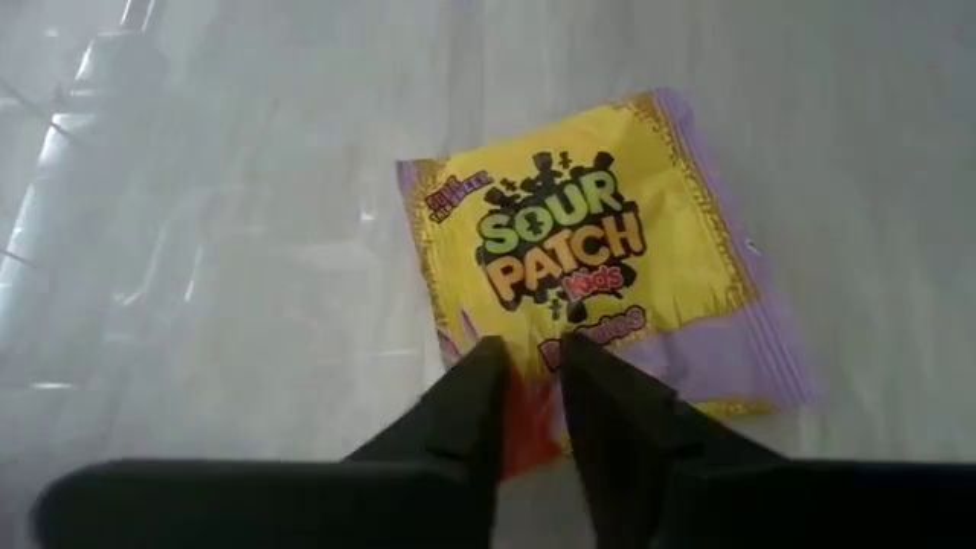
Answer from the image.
**Determine the left-right offset of the packet located at x=577, y=234 from the fingertips. (in cm) Digits only. Use signs: + is right.**
0.9

**Robot self-check: advance 3 centimetres in gripper direction; still short of the packet located at x=577, y=234? Reply YES or NO.**
NO

**Relative to the claw's center line in the wrist camera, how far up or down is the packet located at x=577, y=234 in cm? Digits only. Use signs: + is up.**
2.7

